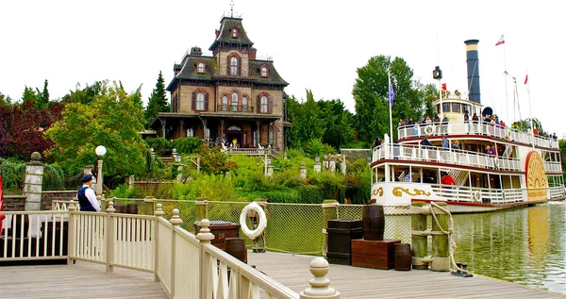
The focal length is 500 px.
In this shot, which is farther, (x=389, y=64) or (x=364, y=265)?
(x=389, y=64)

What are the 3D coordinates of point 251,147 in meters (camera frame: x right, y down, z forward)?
(-2.93, -0.17, 46.44)

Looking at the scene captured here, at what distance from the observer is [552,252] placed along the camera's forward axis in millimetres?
12492

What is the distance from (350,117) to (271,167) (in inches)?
1182

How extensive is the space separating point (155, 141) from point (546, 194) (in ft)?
101

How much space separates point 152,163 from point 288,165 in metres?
10.2

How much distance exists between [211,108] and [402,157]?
25.9m

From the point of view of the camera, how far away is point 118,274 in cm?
784

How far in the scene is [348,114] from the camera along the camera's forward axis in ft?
200

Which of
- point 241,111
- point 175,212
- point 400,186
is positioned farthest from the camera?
point 241,111

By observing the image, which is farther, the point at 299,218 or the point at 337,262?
the point at 299,218

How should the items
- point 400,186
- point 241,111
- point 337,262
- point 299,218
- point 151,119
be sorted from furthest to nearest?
point 151,119, point 241,111, point 400,186, point 299,218, point 337,262

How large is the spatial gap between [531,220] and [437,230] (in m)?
16.4

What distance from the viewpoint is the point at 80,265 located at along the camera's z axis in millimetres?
8750

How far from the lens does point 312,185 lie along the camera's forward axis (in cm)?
3197

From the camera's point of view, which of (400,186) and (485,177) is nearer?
(400,186)

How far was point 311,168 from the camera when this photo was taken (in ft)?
121

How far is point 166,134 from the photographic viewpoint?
159ft

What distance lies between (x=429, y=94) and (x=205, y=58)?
33146 millimetres

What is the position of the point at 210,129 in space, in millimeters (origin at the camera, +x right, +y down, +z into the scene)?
(-6886, -1890, 47781)

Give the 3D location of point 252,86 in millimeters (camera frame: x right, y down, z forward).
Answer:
(-3017, -6220, 49281)

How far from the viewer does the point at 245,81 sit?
48.3 meters

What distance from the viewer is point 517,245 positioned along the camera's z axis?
13977 millimetres
